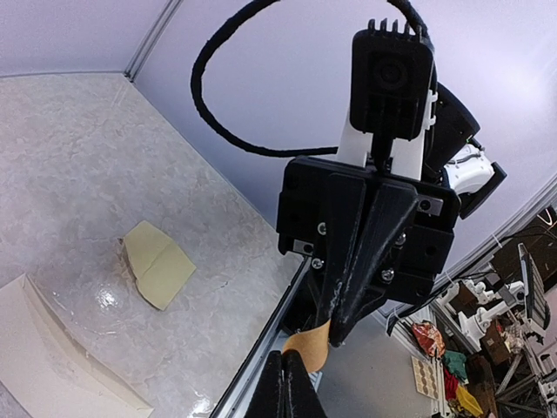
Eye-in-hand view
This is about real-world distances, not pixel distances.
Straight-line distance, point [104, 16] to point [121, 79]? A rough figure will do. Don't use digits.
nineteen centimetres

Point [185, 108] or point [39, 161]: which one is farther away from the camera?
point [185, 108]

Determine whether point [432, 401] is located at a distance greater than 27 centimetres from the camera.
yes

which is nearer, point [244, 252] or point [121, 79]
point [244, 252]

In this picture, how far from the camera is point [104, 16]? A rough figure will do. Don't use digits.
fifty-five centimetres

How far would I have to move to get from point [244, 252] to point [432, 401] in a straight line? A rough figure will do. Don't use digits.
sixty-four centimetres

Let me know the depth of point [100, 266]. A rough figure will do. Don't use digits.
thirty-six centimetres

